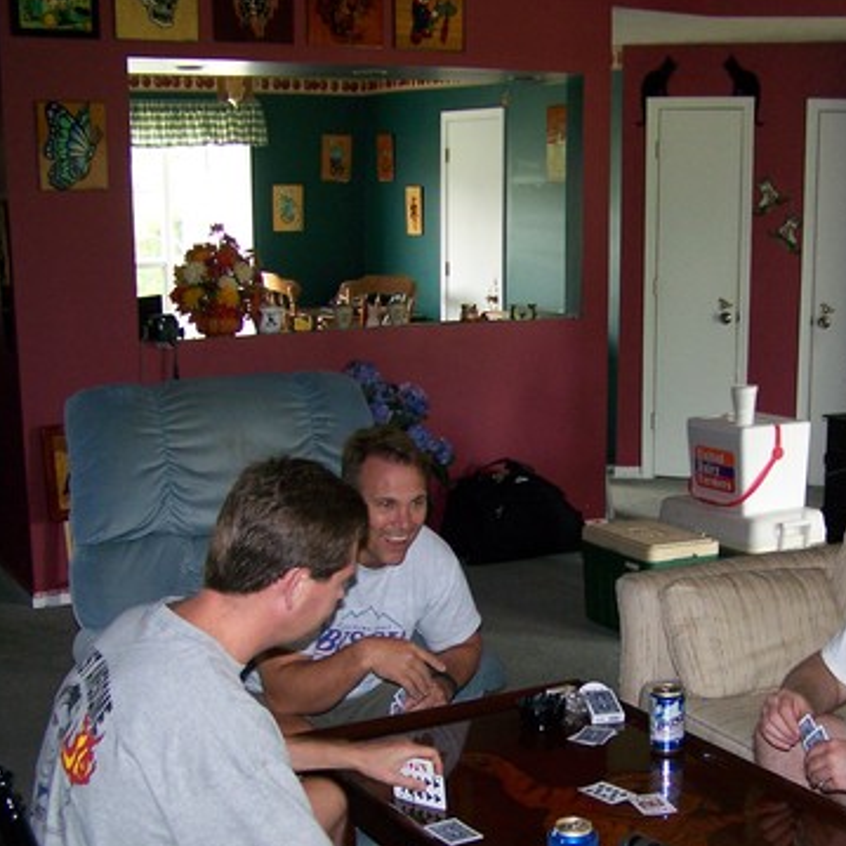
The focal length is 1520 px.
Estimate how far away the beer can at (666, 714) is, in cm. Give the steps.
Opposite edges: (666, 681), (666, 755)
Actual size: about 14.1 cm
Size in pixels = 755 - 681 = 74 px
Depth = focal length * actual size / size in pixels = 1520 * 14.1 / 74 = 289.6 cm
